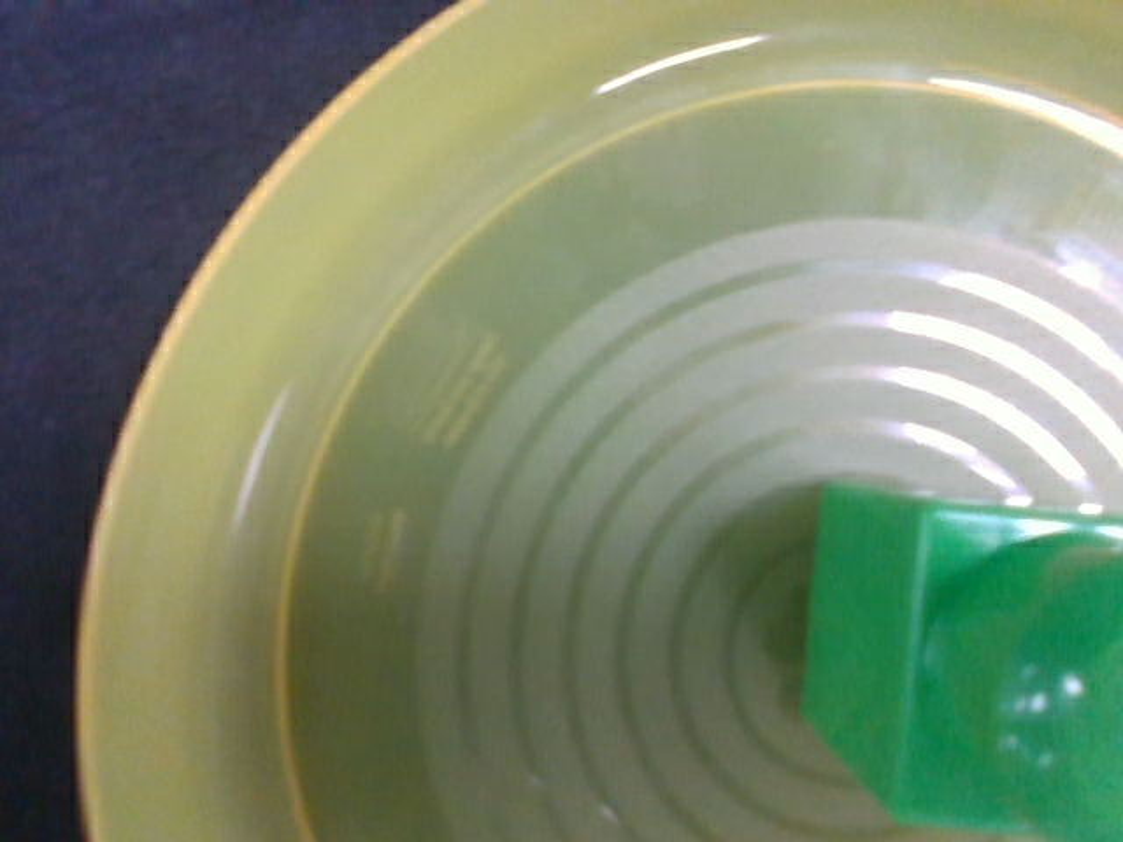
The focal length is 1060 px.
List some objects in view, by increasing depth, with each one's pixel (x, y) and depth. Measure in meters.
- green toy block: [965, 660]; 0.098 m
- yellow-green plastic plate: [464, 488]; 0.143 m

